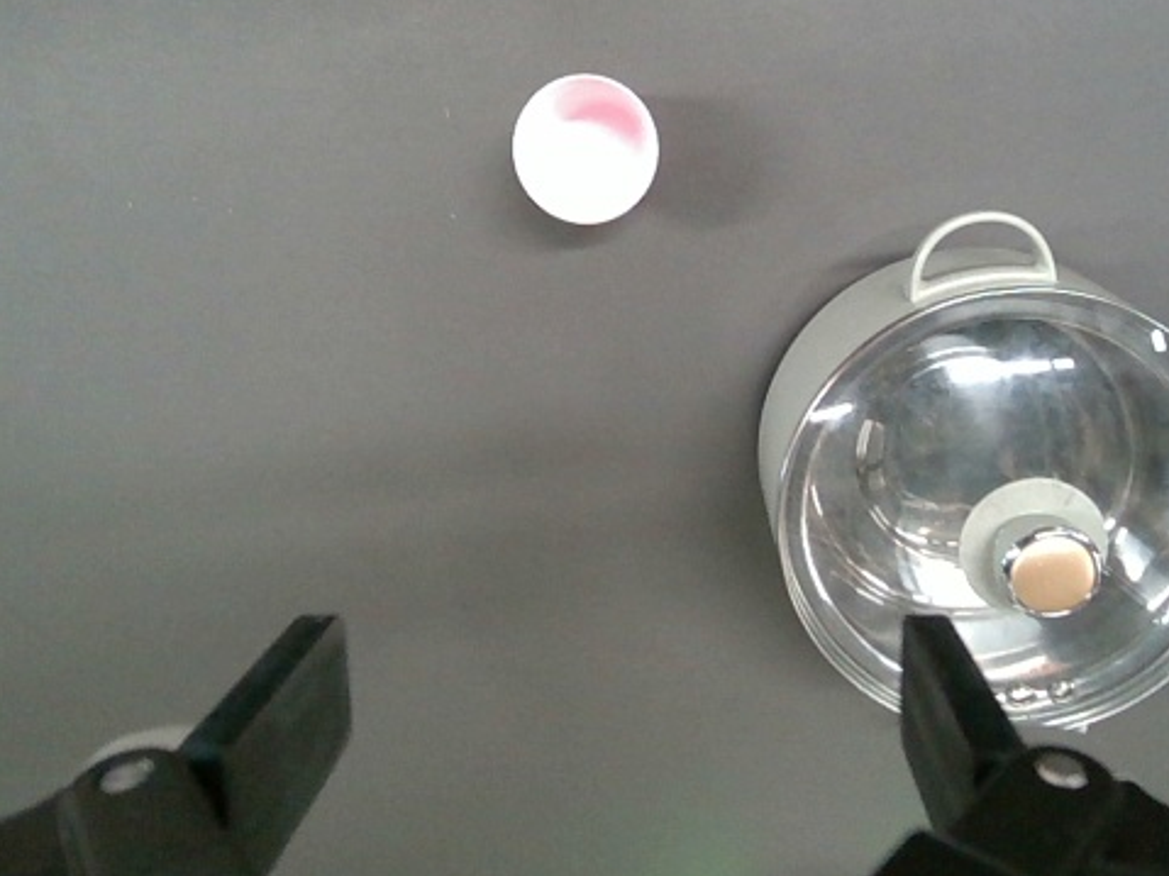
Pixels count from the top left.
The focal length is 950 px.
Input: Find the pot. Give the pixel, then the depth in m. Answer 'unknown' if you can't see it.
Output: (x=1001, y=511), 0.436 m
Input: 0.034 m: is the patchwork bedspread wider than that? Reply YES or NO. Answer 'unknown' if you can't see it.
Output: unknown
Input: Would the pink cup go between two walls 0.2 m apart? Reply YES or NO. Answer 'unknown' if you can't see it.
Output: YES
